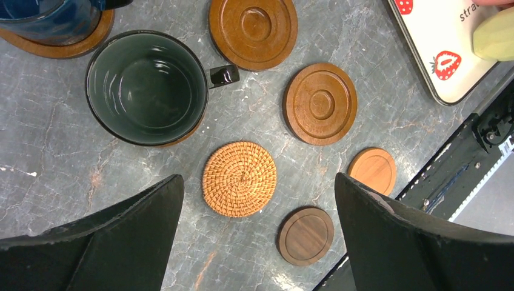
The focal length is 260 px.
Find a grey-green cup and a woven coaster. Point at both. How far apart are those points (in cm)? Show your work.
Grey-green cup: pixel (145, 87), depth ≈ 27.9 cm
Woven coaster: pixel (239, 178), depth ≈ 33.2 cm
Difference in the image plane ≈ 14.2 cm
Depth difference = 33.2 - 27.9 = 5.3 cm
Distance = sqrt(difference in the image plane^2 + depth difference^2) = sqrt(14.2^2 + 5.3^2) = 15.2 cm
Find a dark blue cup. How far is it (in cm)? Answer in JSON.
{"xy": [48, 19], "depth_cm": 18.3}
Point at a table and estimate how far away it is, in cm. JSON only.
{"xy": [60, 182], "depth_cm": 27.6}
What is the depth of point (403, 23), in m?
0.366
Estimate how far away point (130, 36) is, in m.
0.197
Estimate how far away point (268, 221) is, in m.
0.361
